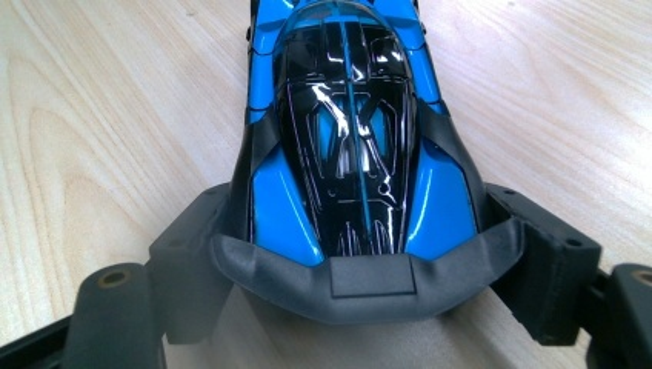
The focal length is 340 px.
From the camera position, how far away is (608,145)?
0.408ft

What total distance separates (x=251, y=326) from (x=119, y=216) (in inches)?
2.35

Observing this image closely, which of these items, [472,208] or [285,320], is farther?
[285,320]

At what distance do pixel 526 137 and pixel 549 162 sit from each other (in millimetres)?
12

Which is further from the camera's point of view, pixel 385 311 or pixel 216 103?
pixel 216 103

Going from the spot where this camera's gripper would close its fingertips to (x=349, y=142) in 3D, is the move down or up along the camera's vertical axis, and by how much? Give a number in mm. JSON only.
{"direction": "up", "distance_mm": 17}

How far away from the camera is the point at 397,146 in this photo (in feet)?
0.292

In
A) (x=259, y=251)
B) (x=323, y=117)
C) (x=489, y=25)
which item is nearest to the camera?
(x=259, y=251)

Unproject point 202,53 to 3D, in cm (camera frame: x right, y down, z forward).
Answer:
(-5.7, -6.0, 15.3)

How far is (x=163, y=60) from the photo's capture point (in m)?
0.150

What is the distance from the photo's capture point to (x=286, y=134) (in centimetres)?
9.3

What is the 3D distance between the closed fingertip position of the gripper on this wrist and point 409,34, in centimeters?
6.6

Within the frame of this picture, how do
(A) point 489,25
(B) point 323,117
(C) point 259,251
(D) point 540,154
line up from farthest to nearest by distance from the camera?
1. (A) point 489,25
2. (D) point 540,154
3. (B) point 323,117
4. (C) point 259,251

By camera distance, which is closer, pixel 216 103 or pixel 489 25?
pixel 216 103

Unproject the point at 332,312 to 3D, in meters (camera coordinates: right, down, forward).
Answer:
(0.001, 0.025, 0.065)

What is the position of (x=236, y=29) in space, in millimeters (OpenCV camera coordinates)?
(-43, -74, 161)

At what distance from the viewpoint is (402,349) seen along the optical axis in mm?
91

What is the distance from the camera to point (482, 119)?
0.131 m

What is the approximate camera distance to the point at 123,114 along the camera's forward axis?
0.134 meters

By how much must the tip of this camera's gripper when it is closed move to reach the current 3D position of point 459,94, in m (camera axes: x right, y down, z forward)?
(0.046, -0.044, 0.025)

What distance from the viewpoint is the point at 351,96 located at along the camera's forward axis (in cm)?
9.2

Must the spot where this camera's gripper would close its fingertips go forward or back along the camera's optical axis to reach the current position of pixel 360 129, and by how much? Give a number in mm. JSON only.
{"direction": "back", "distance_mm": 23}

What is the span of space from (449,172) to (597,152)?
81mm

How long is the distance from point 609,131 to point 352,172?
0.368ft

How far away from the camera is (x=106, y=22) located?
165 mm
